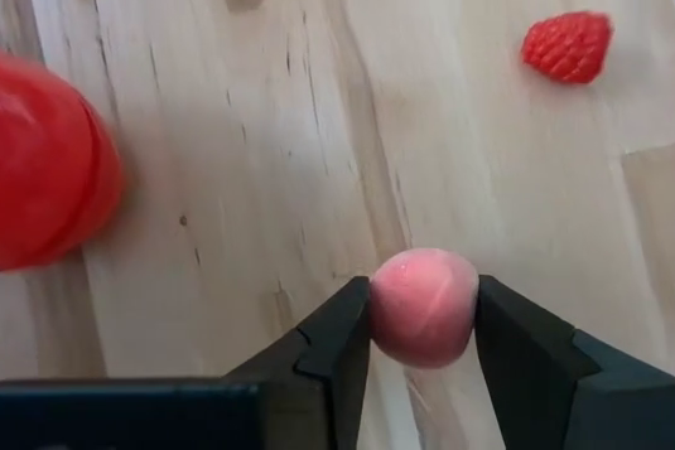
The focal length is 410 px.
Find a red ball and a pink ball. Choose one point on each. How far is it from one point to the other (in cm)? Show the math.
Red ball: at (53, 172), depth ≈ 9.5 cm
Pink ball: at (427, 280), depth ≈ 9.4 cm
Offset in the image plane ≈ 9.1 cm
Depth offset = 9.5 - 9.4 = 0.1 cm
Distance = √(offset in the image plane² + depth offset²) = √(9.1² + 0.1²) = 9.1 cm
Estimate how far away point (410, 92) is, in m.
0.139
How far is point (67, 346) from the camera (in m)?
0.120
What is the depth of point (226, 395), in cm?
3.4
